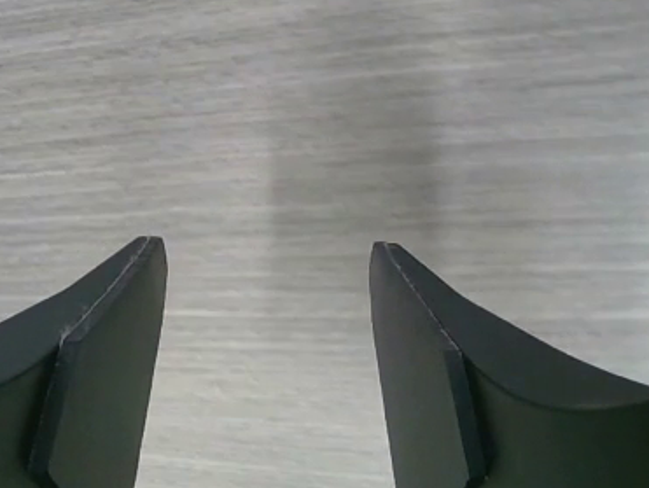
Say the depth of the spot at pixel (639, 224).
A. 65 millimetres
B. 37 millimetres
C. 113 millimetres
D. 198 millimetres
D
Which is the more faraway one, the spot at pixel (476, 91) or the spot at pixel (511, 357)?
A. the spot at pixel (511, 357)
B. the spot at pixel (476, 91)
B
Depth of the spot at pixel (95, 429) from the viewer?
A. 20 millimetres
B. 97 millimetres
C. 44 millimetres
B
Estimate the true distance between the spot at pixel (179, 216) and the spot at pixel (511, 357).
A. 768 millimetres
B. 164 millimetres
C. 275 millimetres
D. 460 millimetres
B
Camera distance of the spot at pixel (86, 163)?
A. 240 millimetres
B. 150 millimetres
A
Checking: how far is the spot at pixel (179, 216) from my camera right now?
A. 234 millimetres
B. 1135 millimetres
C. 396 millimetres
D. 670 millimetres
A
